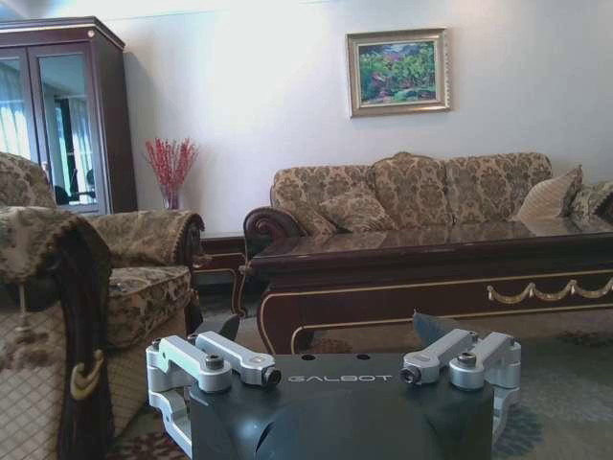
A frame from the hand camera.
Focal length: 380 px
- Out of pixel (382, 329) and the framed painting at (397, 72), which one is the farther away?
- My answer is the framed painting at (397, 72).
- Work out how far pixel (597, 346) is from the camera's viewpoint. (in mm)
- I'd estimate 1479 millimetres.
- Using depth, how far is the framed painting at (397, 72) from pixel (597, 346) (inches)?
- About 91.5 inches.
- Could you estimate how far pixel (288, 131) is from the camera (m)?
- I'd say 3.010 metres.
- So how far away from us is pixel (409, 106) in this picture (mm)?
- 2984 millimetres from the camera.
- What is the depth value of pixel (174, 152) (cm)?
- Looks like 297.1 centimetres.
